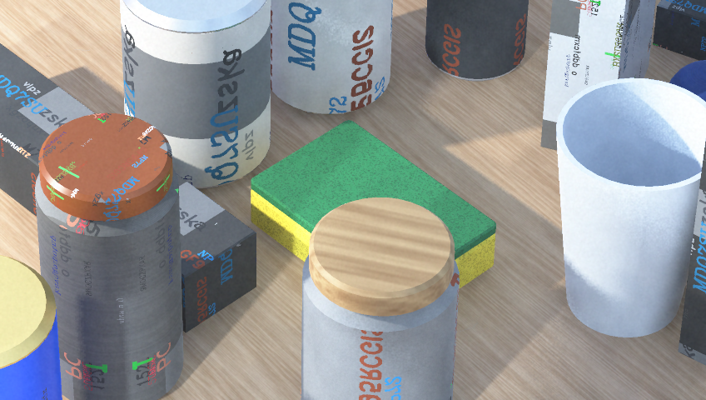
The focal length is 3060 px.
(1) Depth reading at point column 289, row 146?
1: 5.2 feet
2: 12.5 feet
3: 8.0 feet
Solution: 1: 5.2 feet
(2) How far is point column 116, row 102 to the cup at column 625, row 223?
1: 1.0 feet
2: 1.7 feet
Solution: 1: 1.0 feet
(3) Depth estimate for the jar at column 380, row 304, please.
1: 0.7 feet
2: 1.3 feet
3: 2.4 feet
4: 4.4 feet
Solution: 4: 4.4 feet
